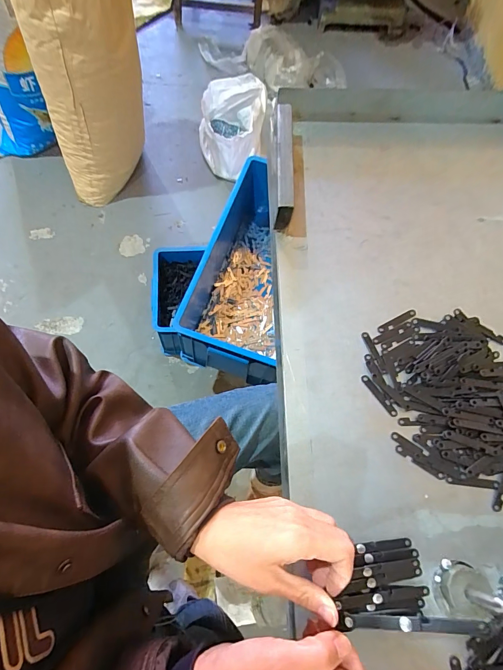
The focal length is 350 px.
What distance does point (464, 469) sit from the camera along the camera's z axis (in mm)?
359

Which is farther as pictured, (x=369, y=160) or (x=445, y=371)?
(x=369, y=160)

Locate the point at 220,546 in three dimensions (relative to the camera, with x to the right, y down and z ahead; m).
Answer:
(-0.024, 0.158, 0.243)

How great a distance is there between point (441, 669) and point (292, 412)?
25.1 cm

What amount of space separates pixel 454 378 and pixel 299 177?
317 mm

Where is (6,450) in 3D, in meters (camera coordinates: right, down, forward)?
(-0.151, 0.072, 0.195)

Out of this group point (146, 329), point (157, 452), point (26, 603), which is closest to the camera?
point (26, 603)

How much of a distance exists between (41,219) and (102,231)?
0.267 metres

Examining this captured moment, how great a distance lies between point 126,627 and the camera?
0.279 m

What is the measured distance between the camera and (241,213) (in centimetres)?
118.8

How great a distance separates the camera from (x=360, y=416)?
0.373 metres

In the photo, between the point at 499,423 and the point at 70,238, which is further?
the point at 70,238

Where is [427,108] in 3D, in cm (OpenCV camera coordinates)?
(24.8, -31.9, 58.0)

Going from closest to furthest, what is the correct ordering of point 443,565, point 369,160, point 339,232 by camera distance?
1. point 443,565
2. point 339,232
3. point 369,160

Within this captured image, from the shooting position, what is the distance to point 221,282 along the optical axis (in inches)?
44.00

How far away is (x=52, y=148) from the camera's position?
1.550 meters

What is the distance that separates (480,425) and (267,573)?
27.2 cm

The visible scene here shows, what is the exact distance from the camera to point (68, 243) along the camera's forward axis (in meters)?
1.396

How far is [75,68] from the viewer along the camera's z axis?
110.8 cm

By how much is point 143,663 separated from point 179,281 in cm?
105.5

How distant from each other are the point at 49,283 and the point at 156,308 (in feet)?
1.902

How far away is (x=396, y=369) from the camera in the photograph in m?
0.399

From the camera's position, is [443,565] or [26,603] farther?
[443,565]
